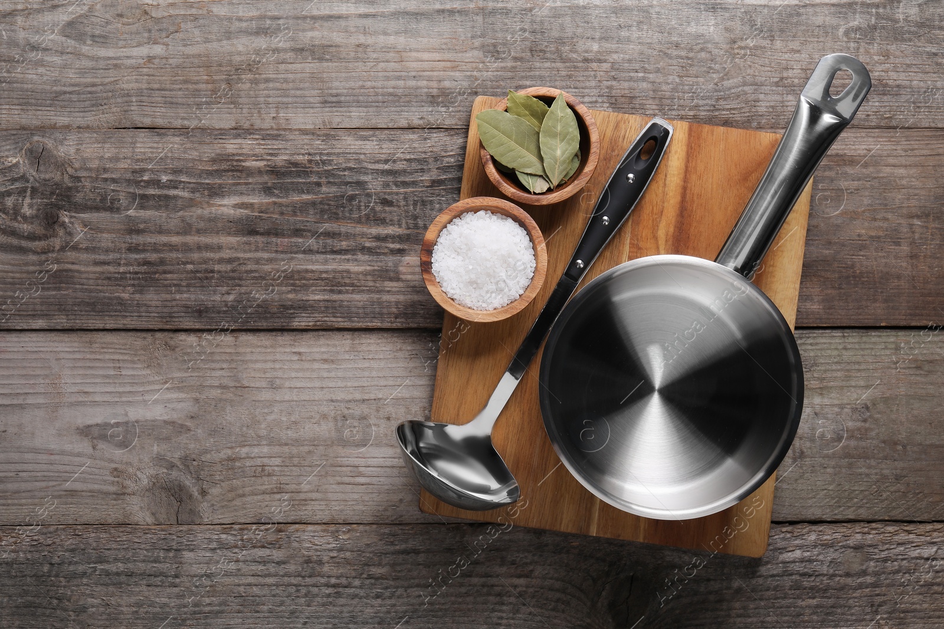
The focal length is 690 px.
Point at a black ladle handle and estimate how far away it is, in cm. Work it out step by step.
Location: (597, 231)
Edges: (510, 392), (663, 121)
Apparent size = √((663 − 510)² + (392 − 121)²) = 311 px
Real size ≈ 19.8 cm
Depth = focal length × real size ÷ apparent size = 690 × 19.8 ÷ 311 = 43.9 cm
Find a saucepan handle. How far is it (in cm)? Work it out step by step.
Location: (796, 161)
Edges: (734, 269), (854, 58)
Apparent size = √((854 − 734)² + (269 − 58)²) = 243 px
Real size ≈ 14.4 cm
Depth = focal length × real size ÷ apparent size = 690 × 14.4 ÷ 243 = 40.9 cm
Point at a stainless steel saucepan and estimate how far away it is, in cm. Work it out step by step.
Location: (691, 349)
Edges: (608, 500), (849, 58)
Apparent size = √((849 − 608)² + (500 − 58)²) = 503 px
Real size ≈ 30.5 cm
Depth = focal length × real size ÷ apparent size = 690 × 30.5 ÷ 503 = 41.8 cm
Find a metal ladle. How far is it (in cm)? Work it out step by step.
Location: (470, 443)
Edges: (436, 497), (663, 121)
Apparent size = √((663 − 436)² + (497 − 121)²) = 439 px
Real size ≈ 28.2 cm
Depth = focal length × real size ÷ apparent size = 690 × 28.2 ÷ 439 = 44.3 cm
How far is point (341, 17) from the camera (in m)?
0.498
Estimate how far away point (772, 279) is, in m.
0.449
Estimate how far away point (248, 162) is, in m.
0.494
